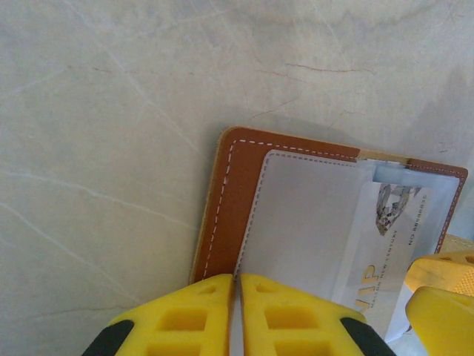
With the gripper as reference, the card at (381, 245) sits to the right.
The camera sees the card at (381, 245) at a depth of 0.130 metres.
